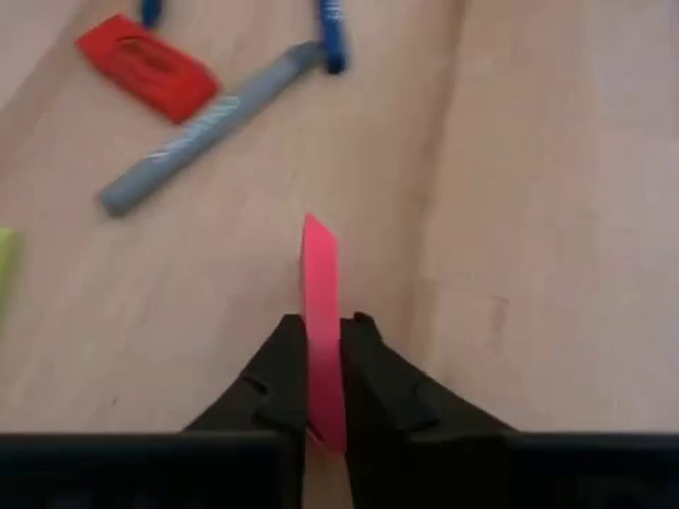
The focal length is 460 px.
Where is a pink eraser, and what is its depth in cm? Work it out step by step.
Position in the image: (318, 241)
Opposite edges: (317, 220), (328, 451)
Span in pixels = √((328 - 317)² + (451 - 220)²) = 231 px
Real span ≈ 5.1 cm
Distance from the camera = focal length × real span / span in pixels = 460 × 5.1 / 231 = 10.2 cm
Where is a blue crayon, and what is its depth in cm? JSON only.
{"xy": [334, 44], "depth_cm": 14.6}
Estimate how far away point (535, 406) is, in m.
0.103
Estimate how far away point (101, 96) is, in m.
0.146
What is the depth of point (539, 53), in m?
0.150
